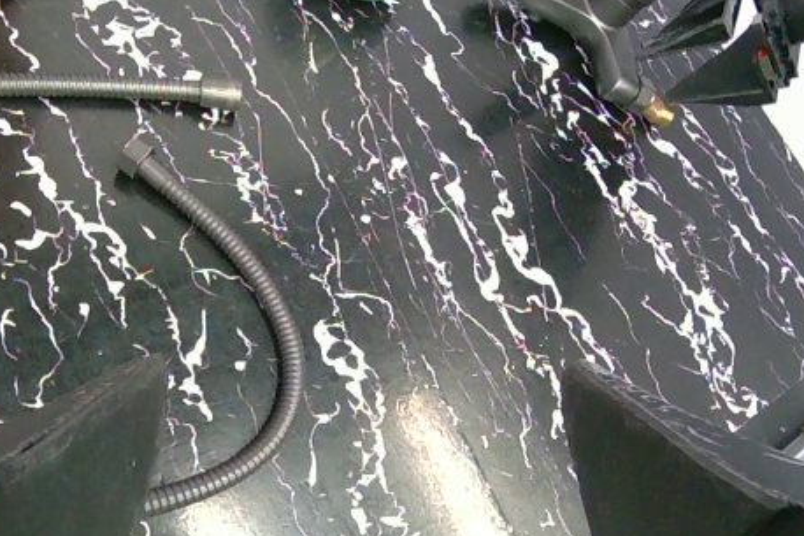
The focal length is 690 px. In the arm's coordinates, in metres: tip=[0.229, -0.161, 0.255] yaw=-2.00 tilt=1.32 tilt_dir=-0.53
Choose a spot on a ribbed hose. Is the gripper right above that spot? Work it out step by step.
Ribbed hose: at (141, 164)
Going straight down, the gripper lands at: (188, 503)
Error right in the picture ≈ -0.053 m
Error up in the picture ≈ 0.187 m
Picture right, in the arm's axes = (cos(yaw), sin(yaw)) = (cos(-2.00), sin(-2.00)) = (-0.416, -0.909)
Picture up, in the arm's axes = (-sin(yaw), cos(yaw)) = (0.909, -0.416)
Move = error right × picture right + error up × picture up = -0.053 × (-0.416, -0.909) + 0.187 × (0.909, -0.416) = (0.192, -0.030) m
Goal = tip + move = (0.229, -0.161) + (0.192, -0.030) = (0.421, -0.191) m
Distance to move = √(0.192² + (-0.030)²) = 0.194 m
Lined up (within 0.02 m)? 0.194 ≥ 0.02, so no
